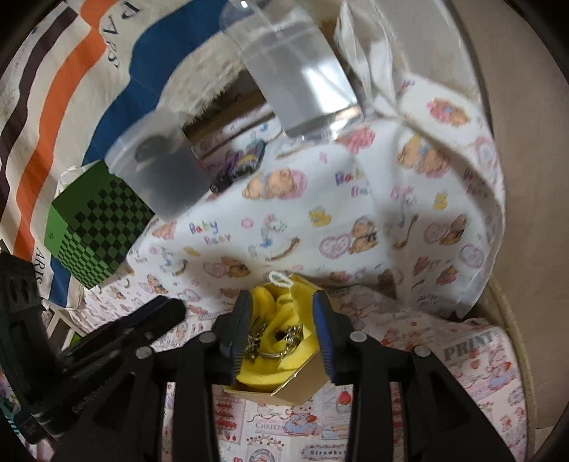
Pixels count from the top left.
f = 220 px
Looking at this photo, what's the depth of the tablecloth seen at (355, 213) (mm)? Roughly is fine.
165
Report the depth value at the jewelry seen at (292, 337). (in mm) Roughly is fine.
181
I'd like to know the distance between the tablecloth seen at (355, 213) and the jewelry seen at (292, 337). (in mm) Roughly is fine.
121
